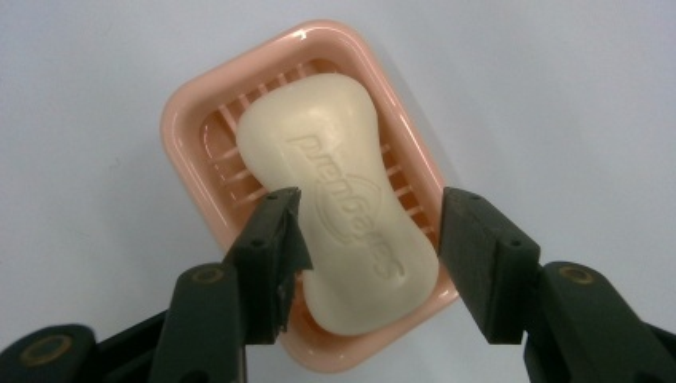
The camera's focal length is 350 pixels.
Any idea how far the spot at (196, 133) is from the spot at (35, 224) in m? Approximately 0.084m.
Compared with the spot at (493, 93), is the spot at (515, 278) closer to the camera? Yep
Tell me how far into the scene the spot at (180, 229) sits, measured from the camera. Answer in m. About 0.152m from the camera.
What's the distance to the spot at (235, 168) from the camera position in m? I'd estimate 0.134m.
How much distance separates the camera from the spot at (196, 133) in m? It's 0.125m away.
